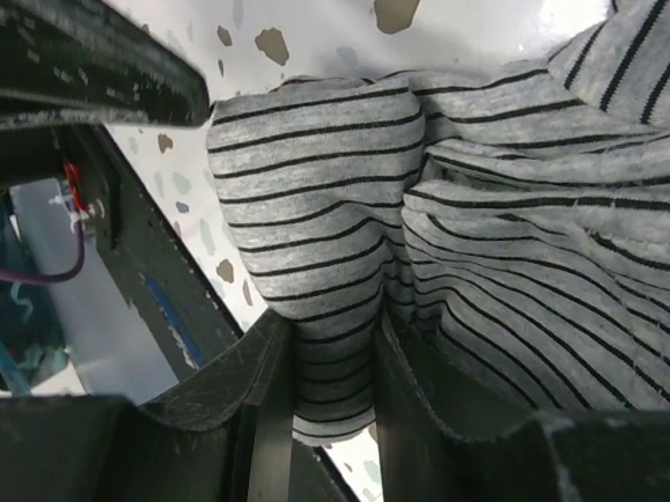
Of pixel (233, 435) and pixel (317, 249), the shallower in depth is pixel (233, 435).
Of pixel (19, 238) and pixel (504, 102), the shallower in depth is pixel (504, 102).
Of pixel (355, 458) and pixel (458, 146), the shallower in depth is pixel (458, 146).
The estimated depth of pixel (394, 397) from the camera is 9.3cm.
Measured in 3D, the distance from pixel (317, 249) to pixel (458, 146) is 3.6cm.
